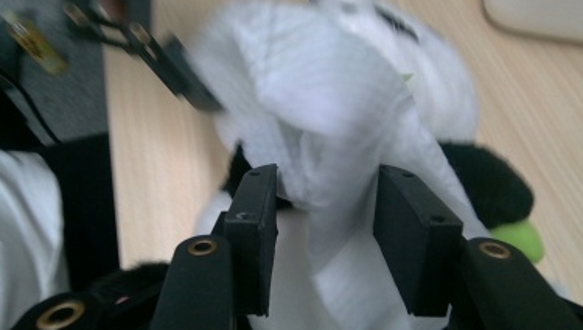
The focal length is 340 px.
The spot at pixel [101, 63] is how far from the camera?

around 112.1 centimeters

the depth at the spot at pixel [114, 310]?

around 6.0 centimeters

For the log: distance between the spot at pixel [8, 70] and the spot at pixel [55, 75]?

around 13.8 centimeters

